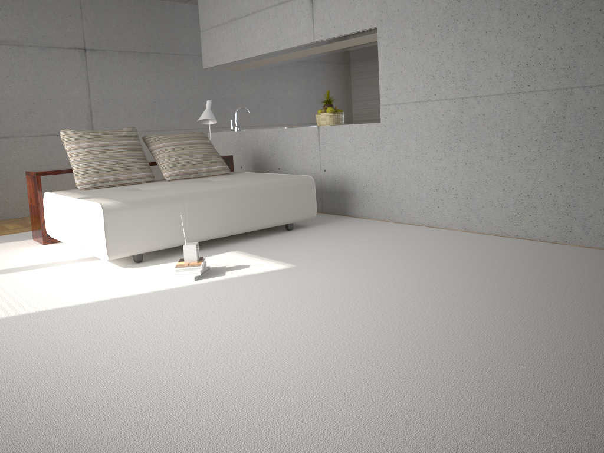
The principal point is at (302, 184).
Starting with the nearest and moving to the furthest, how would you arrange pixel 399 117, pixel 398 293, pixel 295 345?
pixel 295 345, pixel 398 293, pixel 399 117

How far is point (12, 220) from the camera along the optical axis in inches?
271

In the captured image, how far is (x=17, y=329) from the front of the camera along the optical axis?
2813mm

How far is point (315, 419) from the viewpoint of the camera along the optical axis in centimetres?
179

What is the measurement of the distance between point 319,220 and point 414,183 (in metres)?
1.15

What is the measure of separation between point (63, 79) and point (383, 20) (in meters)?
4.75

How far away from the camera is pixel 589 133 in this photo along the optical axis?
150 inches

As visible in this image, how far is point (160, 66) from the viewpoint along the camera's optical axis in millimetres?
8325

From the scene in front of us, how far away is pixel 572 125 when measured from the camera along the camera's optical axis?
12.8 ft

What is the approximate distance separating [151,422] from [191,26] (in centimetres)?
776

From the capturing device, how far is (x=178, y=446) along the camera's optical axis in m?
1.67

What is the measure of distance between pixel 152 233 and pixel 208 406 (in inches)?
94.7

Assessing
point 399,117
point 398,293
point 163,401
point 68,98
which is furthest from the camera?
point 68,98

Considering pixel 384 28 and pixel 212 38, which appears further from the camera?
pixel 212 38

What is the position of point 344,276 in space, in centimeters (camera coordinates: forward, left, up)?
(346, -28, -61)

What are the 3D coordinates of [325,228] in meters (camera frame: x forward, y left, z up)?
(5.16, -0.24, -0.43)

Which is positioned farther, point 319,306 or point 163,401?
point 319,306

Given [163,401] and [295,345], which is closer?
[163,401]

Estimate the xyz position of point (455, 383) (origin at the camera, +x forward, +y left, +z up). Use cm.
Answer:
(198, -58, -75)

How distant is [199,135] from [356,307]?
375 cm

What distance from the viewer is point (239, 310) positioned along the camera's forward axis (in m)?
2.92

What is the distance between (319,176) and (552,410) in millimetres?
4458

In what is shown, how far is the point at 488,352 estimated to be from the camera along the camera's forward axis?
223 cm
